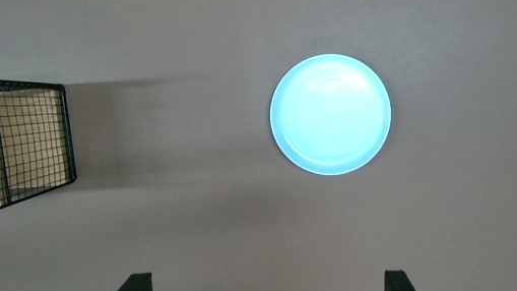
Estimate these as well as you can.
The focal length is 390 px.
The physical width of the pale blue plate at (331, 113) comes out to 187 mm.
